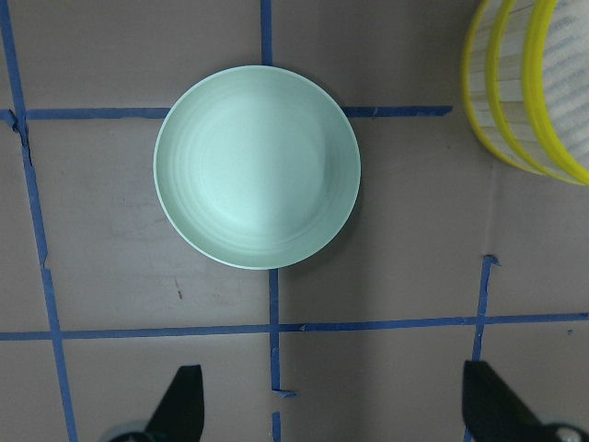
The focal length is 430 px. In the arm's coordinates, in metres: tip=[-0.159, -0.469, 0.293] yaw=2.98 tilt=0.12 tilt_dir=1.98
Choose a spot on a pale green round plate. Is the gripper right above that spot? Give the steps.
Pale green round plate: at (256, 157)
Going straight down, the gripper lands at: (292, 218)
Offset right in the image ≈ -0.036 m
Offset up in the image ≈ 0.065 m
Image right, in the arm's axes = (cos(yaw), sin(yaw)) = (cos(2.98), sin(2.98)) = (-0.987, 0.161)
Image up, in the arm's axes = (-sin(yaw), cos(yaw)) = (-0.161, -0.987)
Move = offset right · image right + offset up · image up = -0.036 · (-0.987, 0.161) + 0.065 · (-0.161, -0.987) = (0.025, -0.070) m
Target = tip + move = (-0.159, -0.469) + (0.025, -0.070) = (-0.134, -0.539) m
Length of the move = √(0.025² + (-0.070)²) = 0.074 m
Lined up (within 0.02 m)? 0.074 ≥ 0.02, so no
